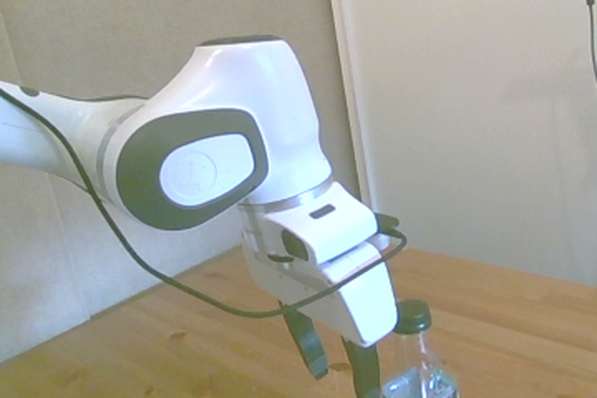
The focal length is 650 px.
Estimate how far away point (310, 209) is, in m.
0.53
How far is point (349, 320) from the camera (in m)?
0.52
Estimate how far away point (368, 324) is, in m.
0.51
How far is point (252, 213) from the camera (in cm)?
53.3
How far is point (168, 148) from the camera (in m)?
0.45
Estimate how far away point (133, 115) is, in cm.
47.2
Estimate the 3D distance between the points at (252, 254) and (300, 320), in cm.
8.0
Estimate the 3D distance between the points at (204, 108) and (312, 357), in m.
0.30
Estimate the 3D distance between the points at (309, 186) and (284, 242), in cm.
4.9
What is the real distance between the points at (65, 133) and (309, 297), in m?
0.24
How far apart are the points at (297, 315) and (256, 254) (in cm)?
7.2
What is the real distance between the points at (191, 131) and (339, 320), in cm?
19.9
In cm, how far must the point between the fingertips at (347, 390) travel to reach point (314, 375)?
4.2
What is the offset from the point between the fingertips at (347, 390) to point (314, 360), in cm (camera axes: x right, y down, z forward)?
-3.5, -2.2, 2.2
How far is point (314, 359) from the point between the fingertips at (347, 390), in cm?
4.7
